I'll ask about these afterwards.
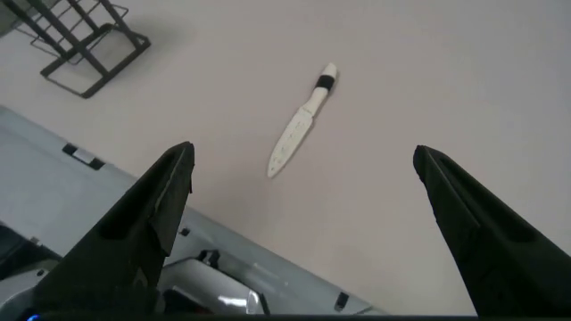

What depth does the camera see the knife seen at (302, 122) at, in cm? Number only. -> 41.1
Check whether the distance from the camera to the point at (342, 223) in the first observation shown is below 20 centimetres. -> no
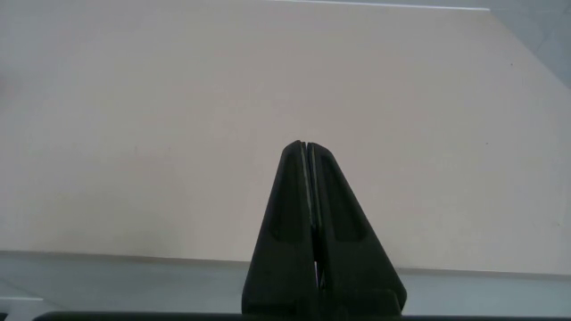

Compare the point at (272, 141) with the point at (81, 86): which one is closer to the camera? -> point at (272, 141)
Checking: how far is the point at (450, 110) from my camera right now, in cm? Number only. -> 39.4
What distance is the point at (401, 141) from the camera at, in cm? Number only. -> 35.5
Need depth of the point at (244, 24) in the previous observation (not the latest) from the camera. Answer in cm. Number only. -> 53.3
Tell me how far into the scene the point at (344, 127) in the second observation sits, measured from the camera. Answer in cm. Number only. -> 35.8
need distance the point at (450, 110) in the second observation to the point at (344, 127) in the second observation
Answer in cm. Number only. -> 15.7
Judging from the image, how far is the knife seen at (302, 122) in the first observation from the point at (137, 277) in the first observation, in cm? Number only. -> 35.3
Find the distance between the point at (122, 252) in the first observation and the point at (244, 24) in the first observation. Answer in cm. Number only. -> 53.7
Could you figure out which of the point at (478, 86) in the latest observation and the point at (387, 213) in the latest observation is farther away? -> point at (478, 86) in the latest observation
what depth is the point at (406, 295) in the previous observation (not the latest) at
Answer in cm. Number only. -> 29.2
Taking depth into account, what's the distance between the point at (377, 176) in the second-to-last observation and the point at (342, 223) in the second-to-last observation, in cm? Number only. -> 7.8
